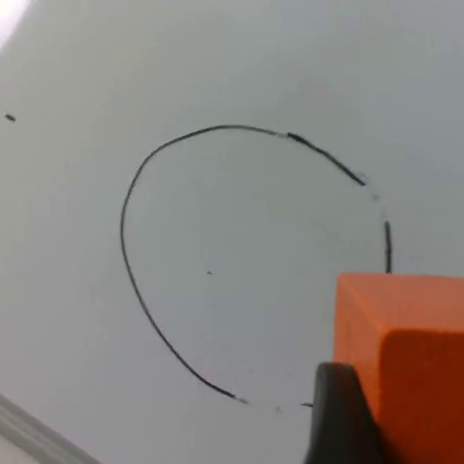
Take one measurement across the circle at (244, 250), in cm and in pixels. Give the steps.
Real size ~ 12.8 cm
Edge pixels: (179, 361), (309, 142)
Size in pixels = sqrt((309 - 179)**2 + (361 - 142)**2) = 255 px
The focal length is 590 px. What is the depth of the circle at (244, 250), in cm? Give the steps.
Depth = focal length * real size / size in pixels = 590 * 12.8 / 255 = 29.6 cm
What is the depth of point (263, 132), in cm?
29.9
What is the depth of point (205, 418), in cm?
29.3
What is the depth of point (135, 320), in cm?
29.8
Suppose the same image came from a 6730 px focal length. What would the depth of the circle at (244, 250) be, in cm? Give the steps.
Depth = focal length * real size / size in pixels = 6730 * 12.8 / 255 = 337.8 cm
